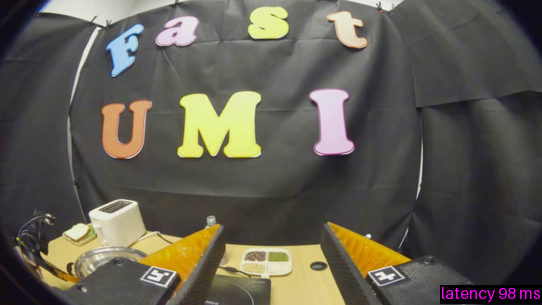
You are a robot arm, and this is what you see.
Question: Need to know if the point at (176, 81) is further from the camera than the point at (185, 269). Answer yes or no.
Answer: yes

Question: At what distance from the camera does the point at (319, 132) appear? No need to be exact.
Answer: around 77 centimeters

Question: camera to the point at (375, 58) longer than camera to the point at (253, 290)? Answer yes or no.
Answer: yes

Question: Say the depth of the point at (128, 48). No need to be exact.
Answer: around 71 centimeters

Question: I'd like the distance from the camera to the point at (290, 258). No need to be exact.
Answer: around 53 centimeters

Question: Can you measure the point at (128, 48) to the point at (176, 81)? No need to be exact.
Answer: around 46 centimeters

